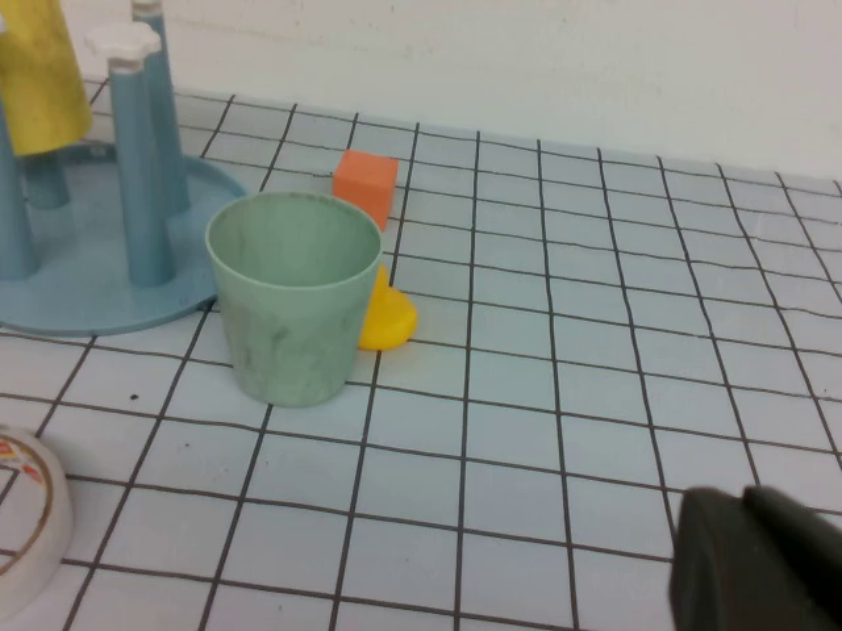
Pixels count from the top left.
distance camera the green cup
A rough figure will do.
About 0.38 m.
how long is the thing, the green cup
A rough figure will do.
About 0.10 m.
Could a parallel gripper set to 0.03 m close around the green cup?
No.
